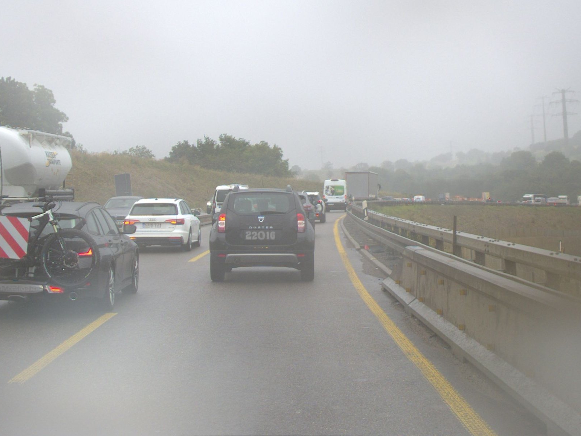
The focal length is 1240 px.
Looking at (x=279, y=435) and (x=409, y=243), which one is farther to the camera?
(x=409, y=243)

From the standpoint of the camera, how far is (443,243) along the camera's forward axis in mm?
16878

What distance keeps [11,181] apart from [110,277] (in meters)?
23.6

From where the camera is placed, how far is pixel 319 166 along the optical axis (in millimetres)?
16934

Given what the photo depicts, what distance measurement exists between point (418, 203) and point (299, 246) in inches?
159

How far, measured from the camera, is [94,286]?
1499cm

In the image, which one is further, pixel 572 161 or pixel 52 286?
pixel 572 161

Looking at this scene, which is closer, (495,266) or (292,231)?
(495,266)

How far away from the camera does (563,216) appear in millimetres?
16681

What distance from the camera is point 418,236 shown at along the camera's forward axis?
16.9 meters

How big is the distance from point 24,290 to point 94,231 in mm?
1042

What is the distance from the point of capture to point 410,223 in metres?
16.9

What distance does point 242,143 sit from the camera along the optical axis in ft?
66.9

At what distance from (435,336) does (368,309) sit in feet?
3.22

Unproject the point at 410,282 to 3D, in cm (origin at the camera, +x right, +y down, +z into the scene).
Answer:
(166, 89, 1722)

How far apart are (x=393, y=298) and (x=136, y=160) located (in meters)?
4.46

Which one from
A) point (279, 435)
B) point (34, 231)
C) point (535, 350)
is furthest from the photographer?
point (34, 231)

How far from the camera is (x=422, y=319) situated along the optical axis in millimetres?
14899

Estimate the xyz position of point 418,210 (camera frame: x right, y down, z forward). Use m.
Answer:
(1.75, -0.10, 16.97)

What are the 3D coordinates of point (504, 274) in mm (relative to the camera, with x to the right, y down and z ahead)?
(2871, 757, 16752)

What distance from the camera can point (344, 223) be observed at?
55.7 ft

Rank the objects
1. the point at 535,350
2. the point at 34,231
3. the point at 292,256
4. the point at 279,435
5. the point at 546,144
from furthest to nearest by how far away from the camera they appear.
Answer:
the point at 292,256 → the point at 546,144 → the point at 34,231 → the point at 535,350 → the point at 279,435

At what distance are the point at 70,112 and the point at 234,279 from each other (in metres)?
7.00
